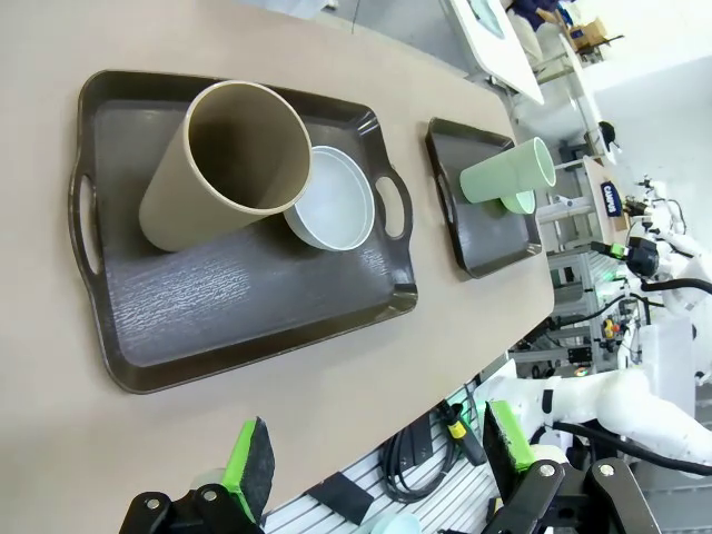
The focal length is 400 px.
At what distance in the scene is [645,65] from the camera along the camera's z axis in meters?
2.848

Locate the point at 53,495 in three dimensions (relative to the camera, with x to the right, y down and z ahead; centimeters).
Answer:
(-24.3, 18.0, 22.4)

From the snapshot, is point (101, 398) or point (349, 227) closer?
point (101, 398)

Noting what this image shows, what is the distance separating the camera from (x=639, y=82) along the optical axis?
9.932 ft

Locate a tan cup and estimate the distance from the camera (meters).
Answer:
[228, 167], 0.307 meters

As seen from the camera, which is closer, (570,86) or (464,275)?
(464,275)

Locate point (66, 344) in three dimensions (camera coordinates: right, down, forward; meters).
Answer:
(-0.231, 0.057, 0.263)

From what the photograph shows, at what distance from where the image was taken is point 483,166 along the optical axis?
26.63 inches

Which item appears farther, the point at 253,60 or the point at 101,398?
the point at 253,60

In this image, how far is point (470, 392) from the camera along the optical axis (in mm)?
896

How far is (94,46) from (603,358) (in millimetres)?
2541

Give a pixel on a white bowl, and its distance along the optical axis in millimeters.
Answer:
(330, 200), 455 millimeters

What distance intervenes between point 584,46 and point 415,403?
4459 mm

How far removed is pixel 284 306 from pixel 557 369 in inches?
119.74

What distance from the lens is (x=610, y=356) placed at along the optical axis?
202.0 centimetres

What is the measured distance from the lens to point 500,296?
2.505ft

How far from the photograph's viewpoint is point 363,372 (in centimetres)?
48.1

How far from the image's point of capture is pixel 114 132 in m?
0.309

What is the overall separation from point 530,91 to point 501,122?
54.2 cm
